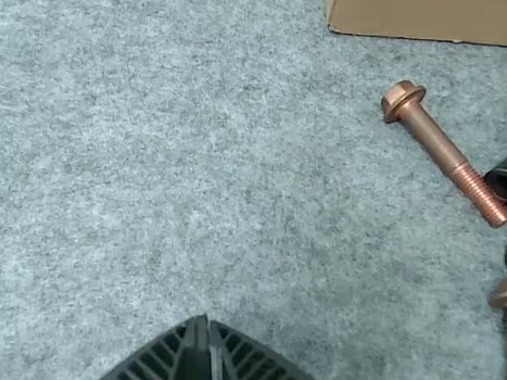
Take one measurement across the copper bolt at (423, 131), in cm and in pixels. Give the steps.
True span ≈ 6.4 cm
Edges: (393, 87), (476, 208)
Apparent span = √((476 − 393)² + (208 − 87)²) = 147 px
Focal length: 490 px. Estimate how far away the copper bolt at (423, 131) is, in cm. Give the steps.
Distance = focal length × true span / apparent span = 490 × 6.4 / 147 = 21.3 cm
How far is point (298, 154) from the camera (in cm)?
21.4
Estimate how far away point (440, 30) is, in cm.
24.7
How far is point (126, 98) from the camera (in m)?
0.22
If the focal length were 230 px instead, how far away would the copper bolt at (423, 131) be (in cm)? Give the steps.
Distance = focal length × true span / apparent span = 230 × 6.4 / 147 = 10.0 cm
